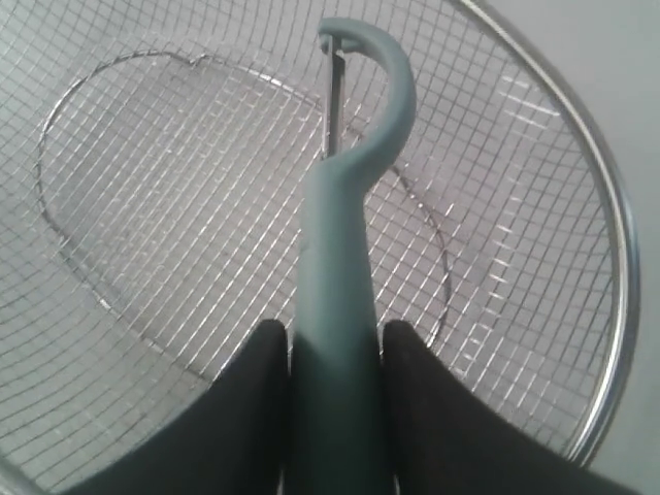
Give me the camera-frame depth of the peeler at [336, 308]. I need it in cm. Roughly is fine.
Around 10 cm
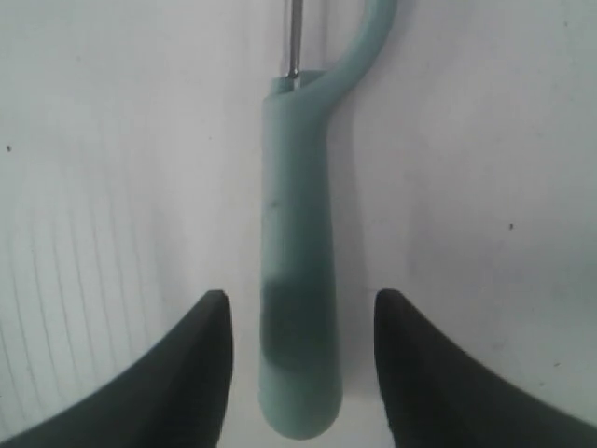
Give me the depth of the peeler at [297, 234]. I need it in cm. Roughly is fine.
Around 12 cm
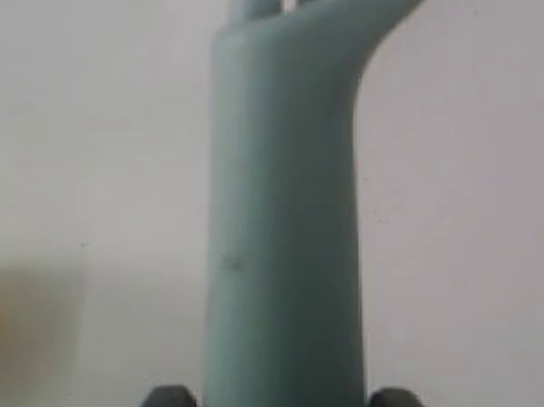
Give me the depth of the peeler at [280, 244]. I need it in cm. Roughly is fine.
Around 10 cm
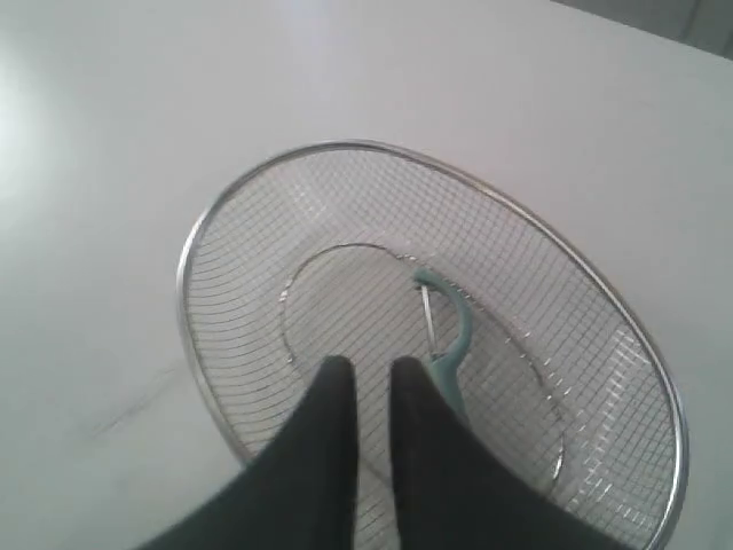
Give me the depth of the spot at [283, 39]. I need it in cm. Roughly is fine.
Around 53 cm
